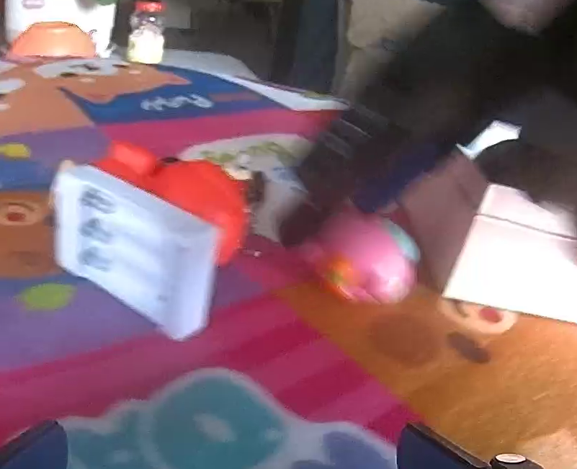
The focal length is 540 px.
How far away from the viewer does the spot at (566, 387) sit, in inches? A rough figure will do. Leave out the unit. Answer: 9
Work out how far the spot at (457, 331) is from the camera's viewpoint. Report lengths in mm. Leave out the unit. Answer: 258
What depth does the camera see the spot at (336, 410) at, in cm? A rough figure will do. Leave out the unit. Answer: 20
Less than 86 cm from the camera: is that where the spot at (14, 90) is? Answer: Yes.
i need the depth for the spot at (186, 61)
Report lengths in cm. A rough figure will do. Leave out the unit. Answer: 125
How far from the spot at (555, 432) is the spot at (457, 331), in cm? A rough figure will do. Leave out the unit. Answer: 7
